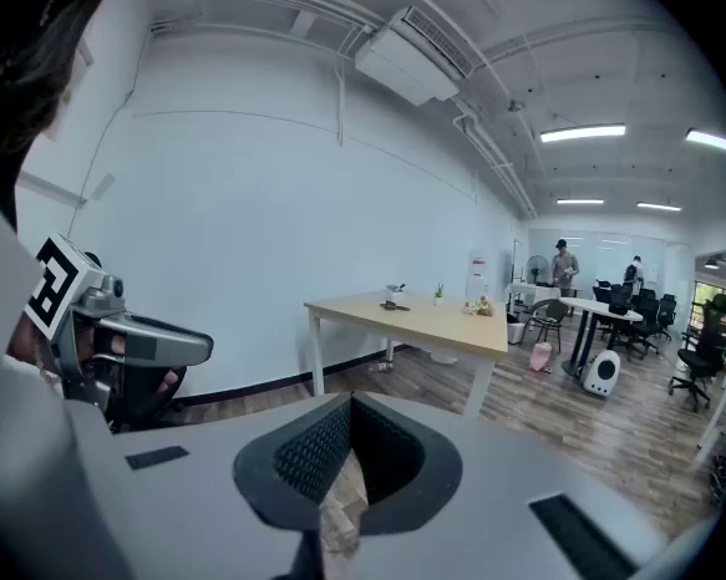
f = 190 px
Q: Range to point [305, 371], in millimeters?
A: 1479 millimeters from the camera.
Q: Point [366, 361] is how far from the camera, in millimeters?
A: Around 1863 millimeters.
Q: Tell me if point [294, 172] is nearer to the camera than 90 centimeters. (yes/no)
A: no
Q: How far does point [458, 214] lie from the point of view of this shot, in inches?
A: I'd estimate 104.9 inches.
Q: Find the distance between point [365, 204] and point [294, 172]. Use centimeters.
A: About 67.4 centimeters, straight-line.
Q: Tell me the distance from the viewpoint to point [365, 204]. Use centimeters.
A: It's 164.4 centimeters away.
